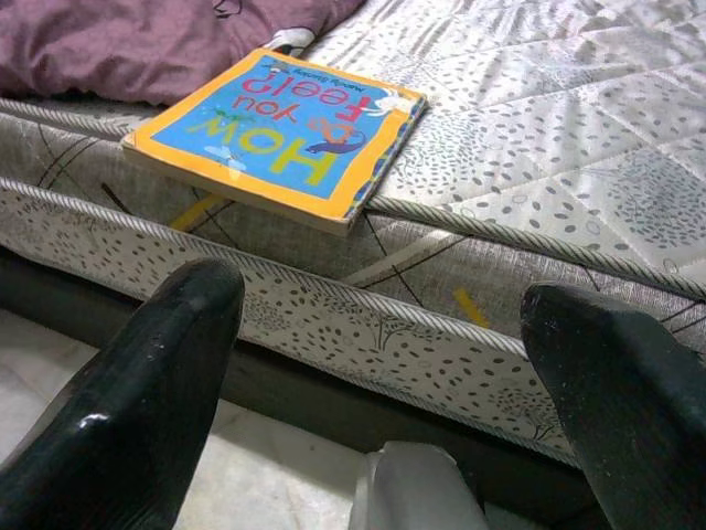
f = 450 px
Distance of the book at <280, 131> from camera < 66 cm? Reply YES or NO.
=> YES
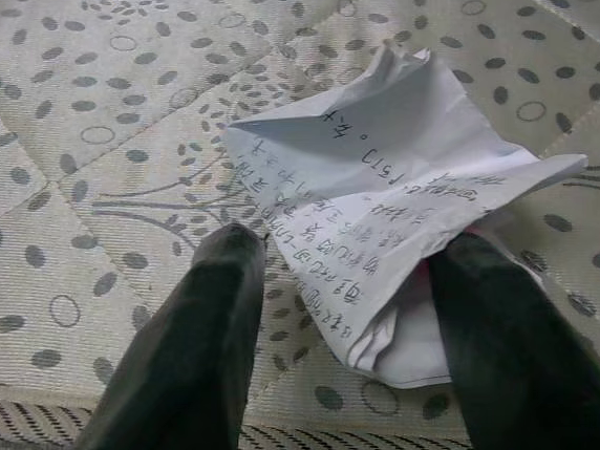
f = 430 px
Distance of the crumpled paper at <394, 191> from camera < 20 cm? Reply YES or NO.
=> YES
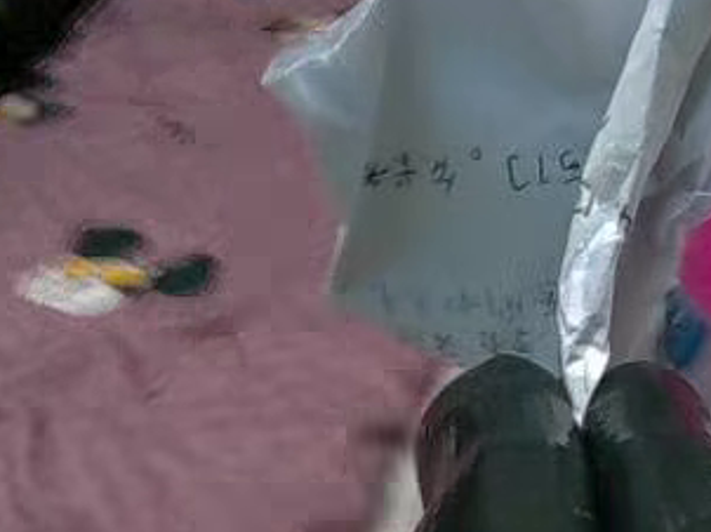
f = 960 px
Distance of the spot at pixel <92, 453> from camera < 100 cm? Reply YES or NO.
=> YES
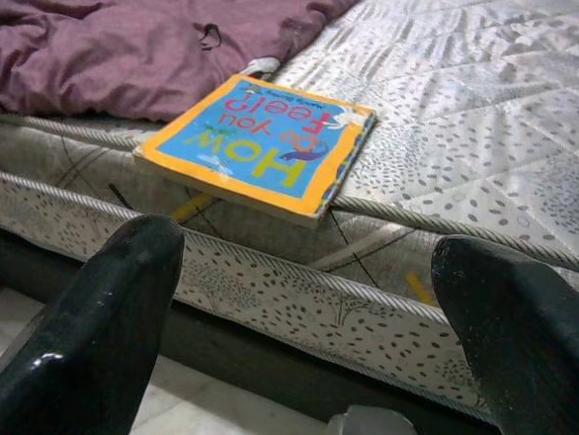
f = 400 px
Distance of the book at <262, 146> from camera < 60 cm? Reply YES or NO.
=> YES
